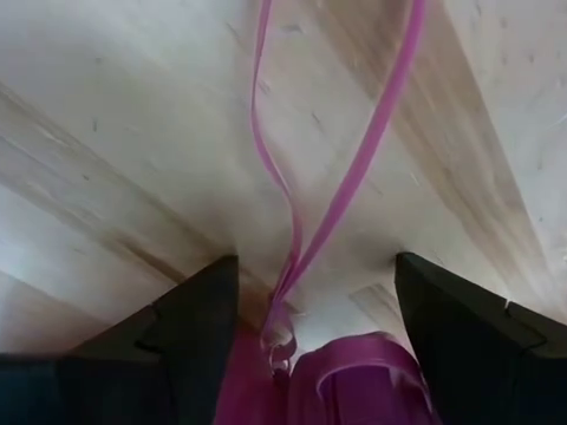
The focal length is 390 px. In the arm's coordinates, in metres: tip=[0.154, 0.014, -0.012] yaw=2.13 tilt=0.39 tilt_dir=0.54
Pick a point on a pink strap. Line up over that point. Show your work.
Pink strap: pixel (300, 259)
Spot straight below the gripper: (326, 267)
Offset right in the picture ≈ -0.008 m
Offset up in the picture ≈ 0.004 m
Picture right, in the arm's axes = (cos(yaw), sin(yaw)) = (cos(2.13), sin(2.13)) = (-0.531, 0.848)
Picture up, in the arm's axes = (-sin(yaw), cos(yaw)) = (-0.848, -0.531)
Move = offset right × picture right + offset up × picture up = -0.008 × (-0.531, 0.848) + 0.004 × (-0.848, -0.531) = (0.001, -0.009) m
Target = tip + move = (0.154, 0.014) + (0.001, -0.009) = (0.155, 0.005) m
Distance to move = √(0.001² + (-0.009)²) = 0.009 m
Lined up before the move (within 0.02 m)? 0.009 < 0.02, so yes
